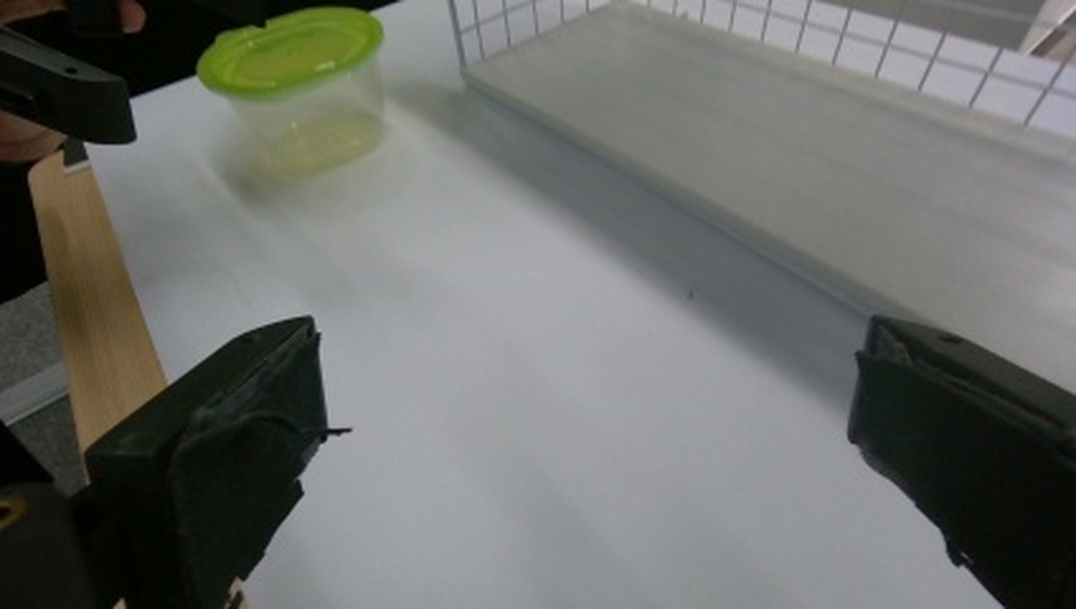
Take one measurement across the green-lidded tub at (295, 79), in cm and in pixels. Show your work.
Actual size ≈ 8.3 cm
Edge pixels: (236, 113), (379, 70)
Size in pixels = √((379 - 236)² + (113 - 70)²) = 149 px
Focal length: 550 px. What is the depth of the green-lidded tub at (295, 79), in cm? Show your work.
Depth = focal length · actual size / size in pixels = 550 · 8.3 / 149 = 30.6 cm
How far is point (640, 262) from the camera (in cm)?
26.0
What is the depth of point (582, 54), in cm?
37.1
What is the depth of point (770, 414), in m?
0.204
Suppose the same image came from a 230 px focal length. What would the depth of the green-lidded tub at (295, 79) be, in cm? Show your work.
Depth = focal length · actual size / size in pixels = 230 · 8.3 / 149 = 12.8 cm
